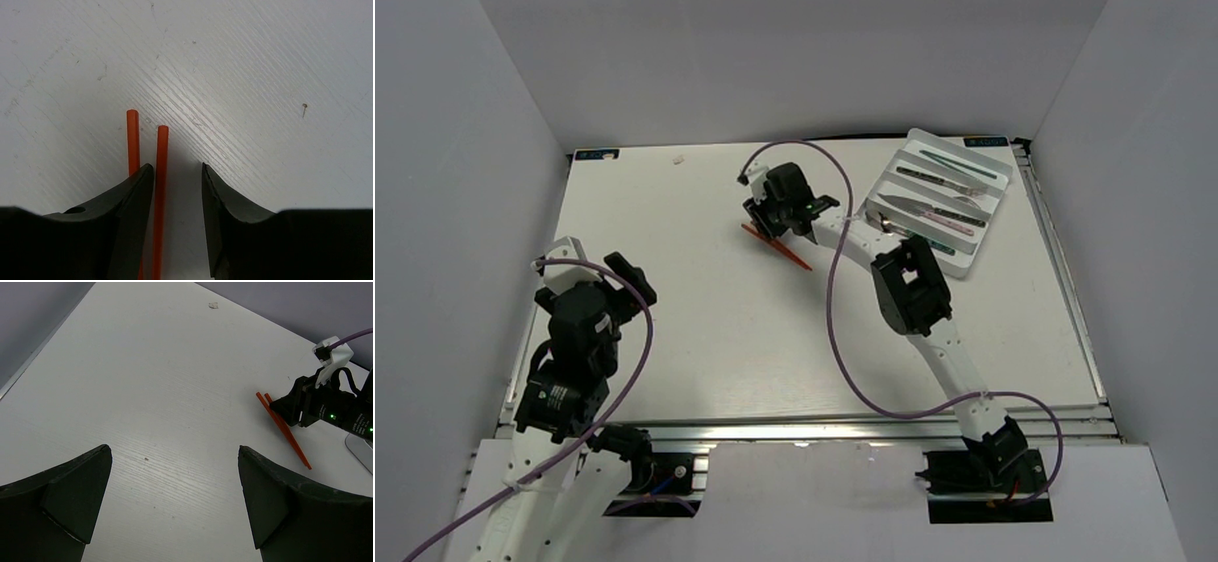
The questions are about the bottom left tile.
Operator: From the wrist camera view, how far is the chopsticks seen at (287, 434) from the fingertips? Report lengths in meters. Digits only.
Robot: 0.411
